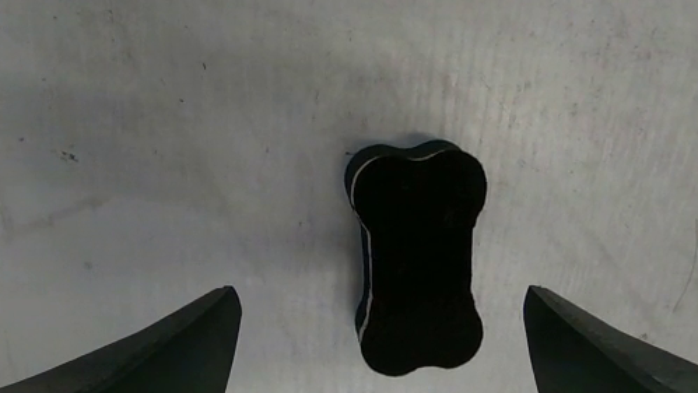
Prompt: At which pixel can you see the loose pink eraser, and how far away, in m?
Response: I don't see a loose pink eraser.

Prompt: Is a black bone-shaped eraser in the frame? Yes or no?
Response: yes

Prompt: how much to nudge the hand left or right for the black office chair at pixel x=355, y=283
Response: I can't find the black office chair in this picture.

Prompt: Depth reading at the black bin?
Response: I can't find the black bin in this picture.

